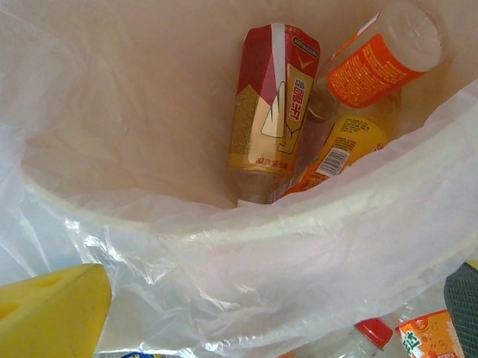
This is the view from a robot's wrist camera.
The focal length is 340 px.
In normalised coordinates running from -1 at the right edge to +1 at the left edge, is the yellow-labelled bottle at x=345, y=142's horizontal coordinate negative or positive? negative
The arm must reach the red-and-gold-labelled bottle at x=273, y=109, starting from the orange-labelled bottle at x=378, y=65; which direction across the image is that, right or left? left
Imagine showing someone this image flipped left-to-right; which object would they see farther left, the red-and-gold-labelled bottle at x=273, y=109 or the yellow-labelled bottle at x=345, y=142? the yellow-labelled bottle
